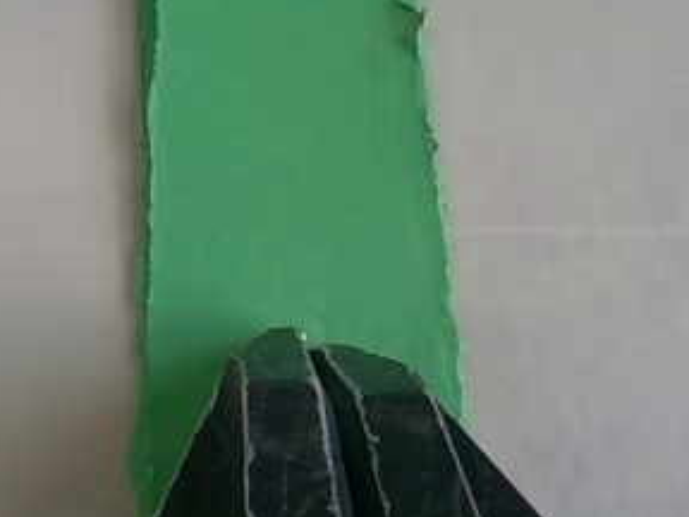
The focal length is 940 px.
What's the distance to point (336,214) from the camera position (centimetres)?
11.4 centimetres
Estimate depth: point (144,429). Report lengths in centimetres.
10.1 centimetres
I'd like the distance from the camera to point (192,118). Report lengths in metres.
0.115 metres
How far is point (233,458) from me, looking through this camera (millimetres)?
71 millimetres
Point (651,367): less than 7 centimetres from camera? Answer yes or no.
no
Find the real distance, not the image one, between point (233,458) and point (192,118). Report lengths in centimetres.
5.6 centimetres
